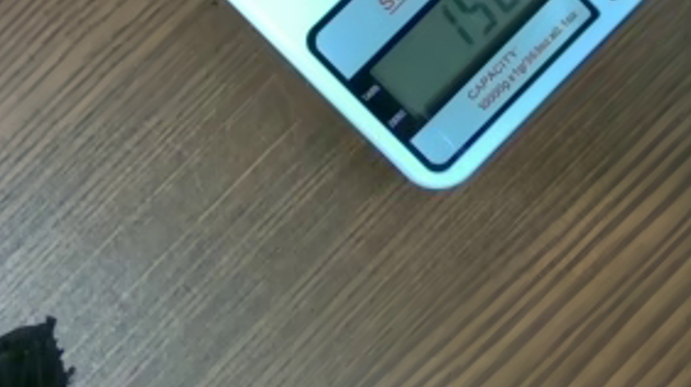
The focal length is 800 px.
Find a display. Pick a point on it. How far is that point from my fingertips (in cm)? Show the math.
Where the fingertips would meet: at (445, 376), depth ≈ 9.5 cm
Display: at (481, 11), depth ≈ 22.7 cm
Ahead = object depth - fingertip depth = 22.7 - 9.5 = 13.2 cm
Right of the fingertips ≈ 0.9 cm
Down from the fingertips ≈ -5.8 cm
Straight-line distance = √(ahead² + right² + down²) = √(13.2² + 0.9² + (-5.8)²) = 14.4 cm
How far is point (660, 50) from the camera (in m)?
0.256
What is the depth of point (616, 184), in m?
0.255
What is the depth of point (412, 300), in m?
0.247
